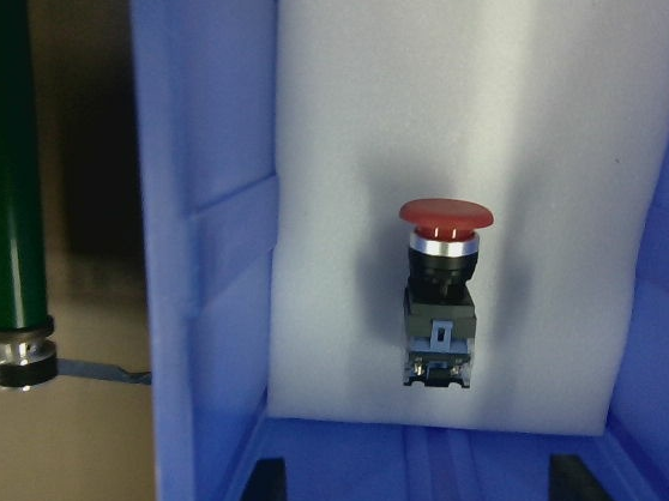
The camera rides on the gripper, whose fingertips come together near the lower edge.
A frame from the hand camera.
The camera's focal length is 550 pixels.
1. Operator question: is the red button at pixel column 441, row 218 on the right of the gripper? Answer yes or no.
yes
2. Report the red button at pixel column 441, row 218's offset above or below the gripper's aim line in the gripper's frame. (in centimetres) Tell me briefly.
You'd move 7.7cm up.
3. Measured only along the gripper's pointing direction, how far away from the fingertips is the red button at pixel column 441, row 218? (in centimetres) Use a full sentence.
The approach depth from the fingertips to the red button at pixel column 441, row 218 is about 7.2cm.
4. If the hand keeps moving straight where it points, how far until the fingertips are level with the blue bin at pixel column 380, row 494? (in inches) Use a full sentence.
To be level with the blue bin at pixel column 380, row 494, the gripper must still advance 3.2in.
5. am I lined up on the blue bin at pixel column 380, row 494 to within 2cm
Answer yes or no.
no
